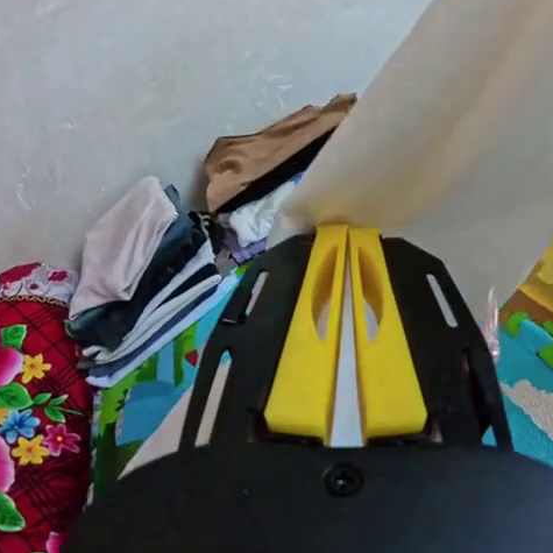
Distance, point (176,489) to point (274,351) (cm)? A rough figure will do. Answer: Approximately 4 cm.
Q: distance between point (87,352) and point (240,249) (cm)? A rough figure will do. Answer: Approximately 46 cm.
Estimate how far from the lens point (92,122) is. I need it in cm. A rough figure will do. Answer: Approximately 89 cm.
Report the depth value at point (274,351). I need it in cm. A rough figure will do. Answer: Approximately 8 cm.
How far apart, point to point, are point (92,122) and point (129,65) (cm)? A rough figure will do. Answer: Approximately 21 cm.
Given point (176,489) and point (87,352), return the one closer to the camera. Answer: Point (176,489).
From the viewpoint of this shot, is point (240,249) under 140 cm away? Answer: Yep.
